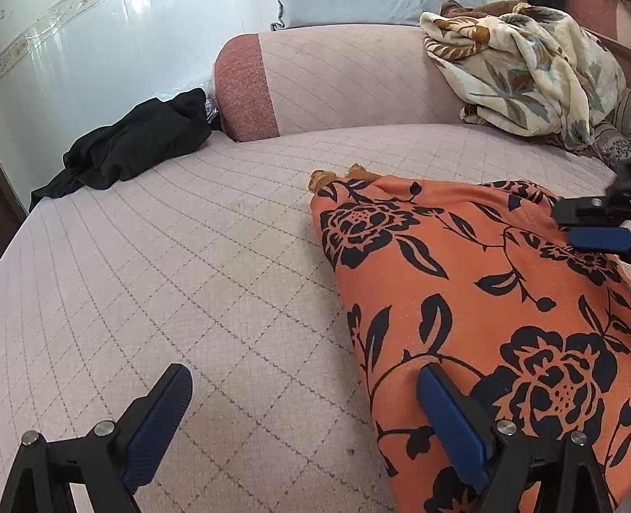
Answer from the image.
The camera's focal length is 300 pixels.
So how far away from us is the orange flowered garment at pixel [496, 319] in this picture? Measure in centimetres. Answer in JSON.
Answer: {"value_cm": 11.4}
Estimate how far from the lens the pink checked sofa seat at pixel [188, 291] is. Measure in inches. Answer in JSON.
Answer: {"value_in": 8.2}
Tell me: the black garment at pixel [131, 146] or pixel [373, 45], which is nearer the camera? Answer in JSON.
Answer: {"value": "black garment at pixel [131, 146]"}
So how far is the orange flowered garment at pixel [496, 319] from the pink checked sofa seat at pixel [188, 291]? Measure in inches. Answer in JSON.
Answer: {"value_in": 8.0}
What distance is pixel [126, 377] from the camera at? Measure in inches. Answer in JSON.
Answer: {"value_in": 6.0}
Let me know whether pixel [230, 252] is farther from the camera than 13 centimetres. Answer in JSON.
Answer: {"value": true}
